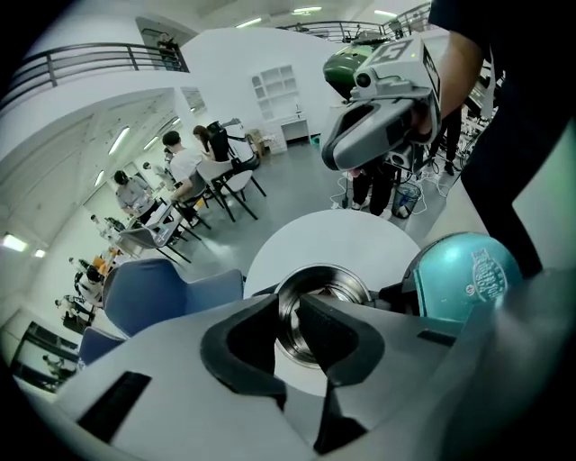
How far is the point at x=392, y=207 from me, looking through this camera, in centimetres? 118.9 centimetres from the camera.
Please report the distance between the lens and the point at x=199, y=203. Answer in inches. The depth is 100.4 inches.
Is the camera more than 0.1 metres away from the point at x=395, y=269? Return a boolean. True
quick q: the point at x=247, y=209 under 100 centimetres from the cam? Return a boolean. False
